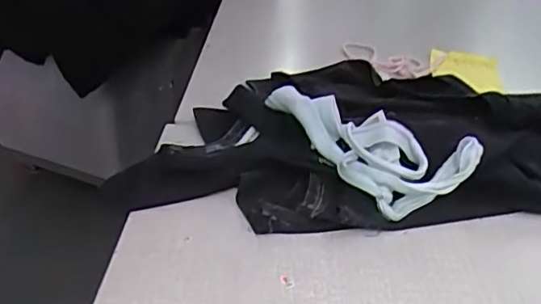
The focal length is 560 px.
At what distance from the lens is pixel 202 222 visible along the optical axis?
629 millimetres

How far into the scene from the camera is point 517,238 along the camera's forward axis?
2.106 feet

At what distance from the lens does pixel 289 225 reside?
62.0cm

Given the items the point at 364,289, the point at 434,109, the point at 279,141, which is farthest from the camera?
the point at 434,109

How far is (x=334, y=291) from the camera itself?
1.798ft

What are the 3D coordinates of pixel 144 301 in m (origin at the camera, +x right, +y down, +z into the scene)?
(-0.119, 0.141, 0.525)

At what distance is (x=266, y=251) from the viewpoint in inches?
23.33

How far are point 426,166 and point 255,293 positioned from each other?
284 mm

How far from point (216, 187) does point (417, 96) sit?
0.368 m

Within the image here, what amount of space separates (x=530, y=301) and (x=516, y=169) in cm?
20.4

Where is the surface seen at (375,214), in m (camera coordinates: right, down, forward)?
(0.121, 0.072, 0.643)

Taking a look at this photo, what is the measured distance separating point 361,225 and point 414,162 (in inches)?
4.87

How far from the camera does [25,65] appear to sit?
1438 mm

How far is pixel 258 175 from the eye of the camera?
68.1 cm

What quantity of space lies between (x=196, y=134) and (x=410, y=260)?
0.392 m

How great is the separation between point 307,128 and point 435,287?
25.8 cm

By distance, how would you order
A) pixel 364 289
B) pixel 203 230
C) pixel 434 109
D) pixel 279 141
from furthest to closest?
pixel 434 109
pixel 279 141
pixel 203 230
pixel 364 289

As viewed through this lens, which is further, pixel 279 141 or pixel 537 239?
pixel 279 141

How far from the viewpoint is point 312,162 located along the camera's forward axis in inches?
27.24

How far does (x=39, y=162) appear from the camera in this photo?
182.5 cm

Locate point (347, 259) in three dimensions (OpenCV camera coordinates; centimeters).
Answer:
(8.2, 11.4, 59.2)

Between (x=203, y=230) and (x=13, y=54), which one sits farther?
(x=13, y=54)
